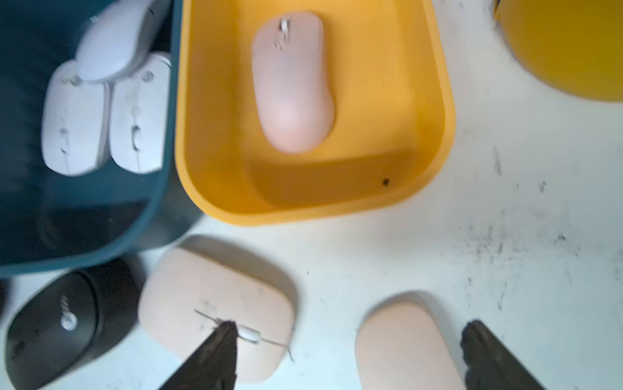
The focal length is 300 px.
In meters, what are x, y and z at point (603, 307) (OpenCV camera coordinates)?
(0.186, 0.067, 0.175)

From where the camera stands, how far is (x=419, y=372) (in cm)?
18.0

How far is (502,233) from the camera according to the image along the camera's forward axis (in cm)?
19.6

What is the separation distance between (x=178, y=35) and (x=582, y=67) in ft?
0.875

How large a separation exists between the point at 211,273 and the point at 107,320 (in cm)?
7.3

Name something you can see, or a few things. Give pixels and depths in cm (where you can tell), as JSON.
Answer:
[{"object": "slim pink mouse", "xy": [407, 364], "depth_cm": 18.3}, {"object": "yellow box", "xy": [319, 207]}, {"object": "flat pink mouse", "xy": [216, 299], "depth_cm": 21.1}]

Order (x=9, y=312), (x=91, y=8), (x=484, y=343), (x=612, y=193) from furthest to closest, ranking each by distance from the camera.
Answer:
(x=91, y=8), (x=9, y=312), (x=612, y=193), (x=484, y=343)

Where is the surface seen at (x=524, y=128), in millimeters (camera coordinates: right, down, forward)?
(160, -46, 203)

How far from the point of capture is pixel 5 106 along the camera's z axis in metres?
0.261

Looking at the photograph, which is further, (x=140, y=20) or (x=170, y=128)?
(x=140, y=20)

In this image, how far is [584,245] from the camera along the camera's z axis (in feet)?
0.599

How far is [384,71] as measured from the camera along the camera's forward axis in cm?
23.5

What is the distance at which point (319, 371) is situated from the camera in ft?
0.693

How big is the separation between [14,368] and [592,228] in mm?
396

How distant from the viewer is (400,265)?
209 millimetres

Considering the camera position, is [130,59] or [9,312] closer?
[130,59]

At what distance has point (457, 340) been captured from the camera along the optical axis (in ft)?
0.635

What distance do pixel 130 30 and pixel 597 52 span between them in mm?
322
